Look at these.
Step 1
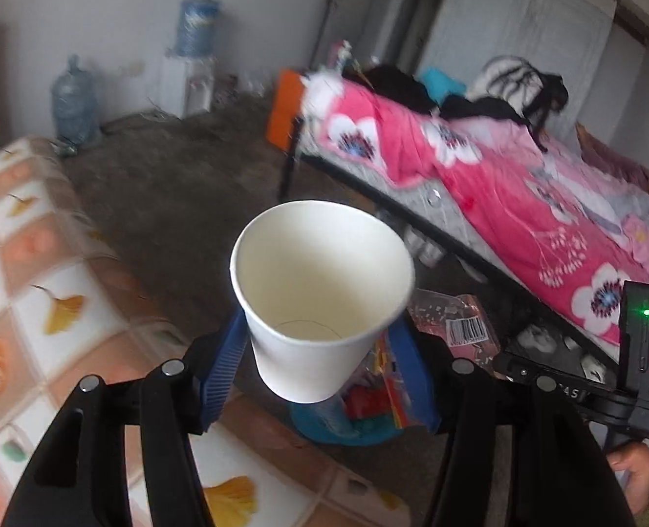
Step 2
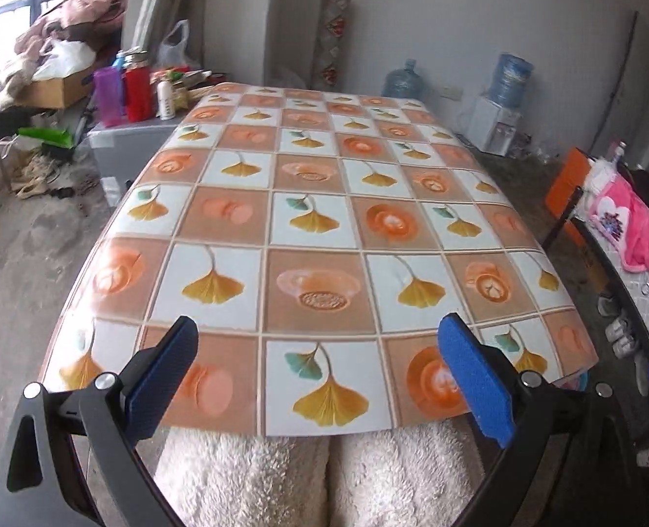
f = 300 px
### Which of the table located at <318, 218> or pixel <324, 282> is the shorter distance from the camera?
Pixel <324, 282>.

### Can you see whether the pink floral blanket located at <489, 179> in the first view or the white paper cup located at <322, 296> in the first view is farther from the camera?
The pink floral blanket.

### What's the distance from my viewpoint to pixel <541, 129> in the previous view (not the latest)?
1195 millimetres.

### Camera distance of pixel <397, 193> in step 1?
892 millimetres.

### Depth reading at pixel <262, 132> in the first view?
1633 millimetres.

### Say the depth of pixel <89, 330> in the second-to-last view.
187 millimetres.

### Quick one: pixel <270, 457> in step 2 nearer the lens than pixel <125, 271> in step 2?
Yes.

